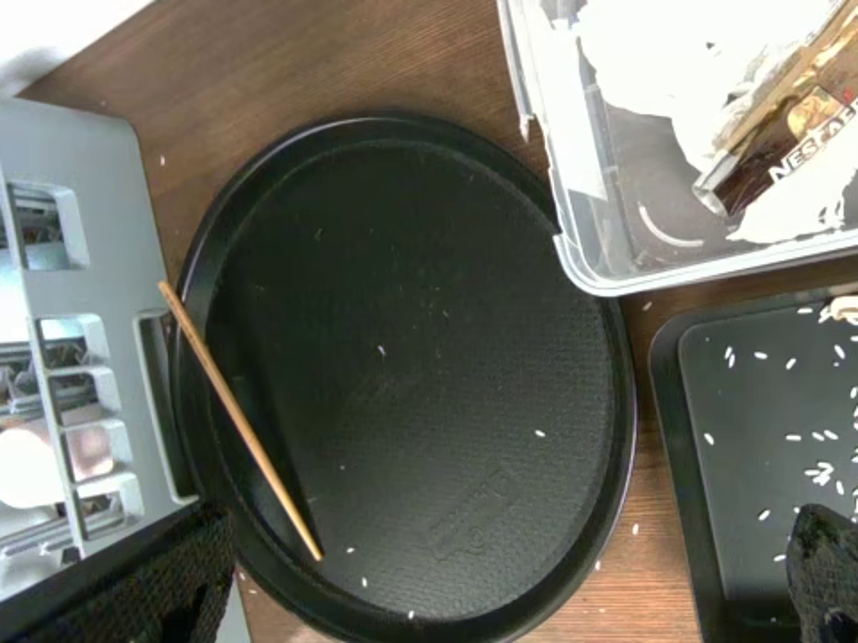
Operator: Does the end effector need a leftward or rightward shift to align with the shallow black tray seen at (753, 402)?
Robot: right
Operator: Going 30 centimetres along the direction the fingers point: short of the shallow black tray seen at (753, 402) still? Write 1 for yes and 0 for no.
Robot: 0
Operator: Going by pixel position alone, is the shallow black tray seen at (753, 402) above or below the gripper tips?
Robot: above
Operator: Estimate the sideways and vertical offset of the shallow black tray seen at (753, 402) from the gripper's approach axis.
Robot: 12.7 centimetres right, 9.4 centimetres down
